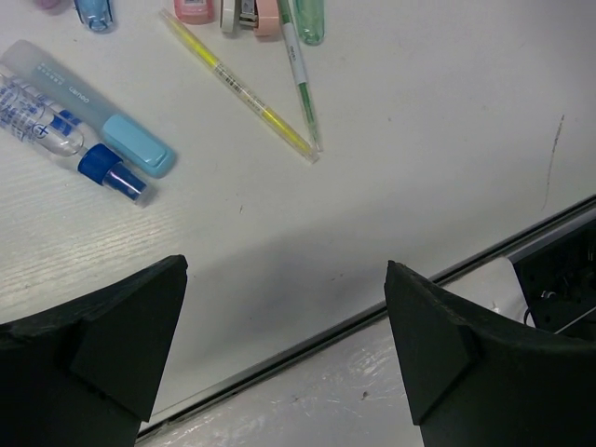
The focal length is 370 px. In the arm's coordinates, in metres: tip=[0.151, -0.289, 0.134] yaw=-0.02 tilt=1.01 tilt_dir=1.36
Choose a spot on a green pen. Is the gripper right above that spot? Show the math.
Green pen: pixel (289, 30)
Spot straight below the gripper: (240, 265)
Error right in the image ≈ 0.031 m
Error up in the image ≈ 0.181 m
Image right, in the arm's axes = (cos(yaw), sin(yaw)) = (cos(-0.02), sin(-0.02)) = (1.000, -0.020)
Image up, in the arm's axes = (-sin(yaw), cos(yaw)) = (0.020, 1.000)
Move = error right * image right + error up * image up = 0.031 * (1.000, -0.020) + 0.181 * (0.020, 1.000) = (0.035, 0.180) m
Goal = tip + move = (0.151, -0.289) + (0.035, 0.180) = (0.186, -0.109) m
Distance to move = sqrt(0.035^2 + 0.180^2) = 0.183 m
Lined up (within 0.02 m)? 0.183 >= 0.02, so no
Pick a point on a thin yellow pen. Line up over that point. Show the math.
Thin yellow pen: pixel (177, 27)
Spot straight below the gripper: (240, 265)
Error right in the image ≈ -0.050 m
Error up in the image ≈ 0.170 m
Image right, in the arm's axes = (cos(yaw), sin(yaw)) = (cos(-0.02), sin(-0.02)) = (1.000, -0.020)
Image up, in the arm's axes = (-sin(yaw), cos(yaw)) = (0.020, 1.000)
Move = error right * image right + error up * image up = -0.050 * (1.000, -0.020) + 0.170 * (0.020, 1.000) = (-0.047, 0.171) m
Goal = tip + move = (0.151, -0.289) + (-0.047, 0.171) = (0.104, -0.118) m
Distance to move = sqrt((-0.047)^2 + 0.171^2) = 0.177 m
Lined up before the move (within 0.02 m)? 0.177 >= 0.02, so no
